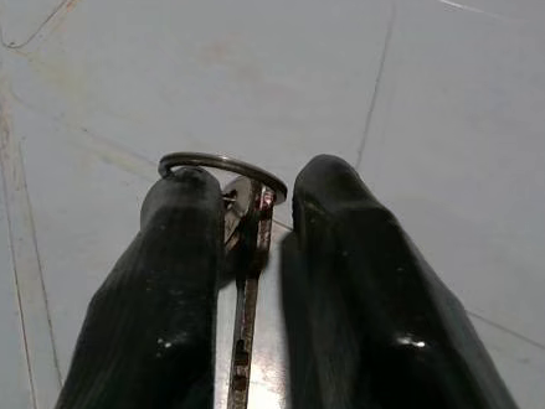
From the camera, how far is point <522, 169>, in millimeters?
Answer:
Somewhere near 134 mm.
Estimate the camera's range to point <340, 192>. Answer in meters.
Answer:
The camera is 0.095 m from point <340, 192>.
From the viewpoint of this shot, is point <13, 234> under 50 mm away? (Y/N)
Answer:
N
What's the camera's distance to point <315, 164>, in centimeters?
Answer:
Somewhere near 11.2 cm.
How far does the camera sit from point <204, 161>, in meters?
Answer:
Approximately 0.121 m.
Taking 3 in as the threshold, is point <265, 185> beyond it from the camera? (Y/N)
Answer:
Y
